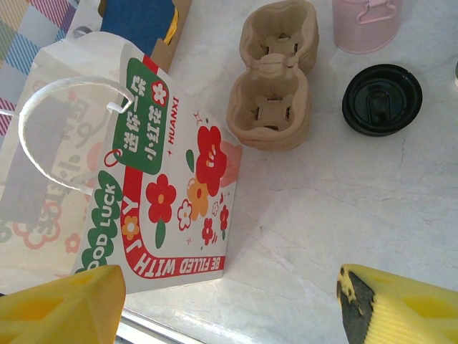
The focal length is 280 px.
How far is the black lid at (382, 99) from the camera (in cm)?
36.7
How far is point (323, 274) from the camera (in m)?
0.37
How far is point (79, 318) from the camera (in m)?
0.07
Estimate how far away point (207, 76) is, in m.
0.53
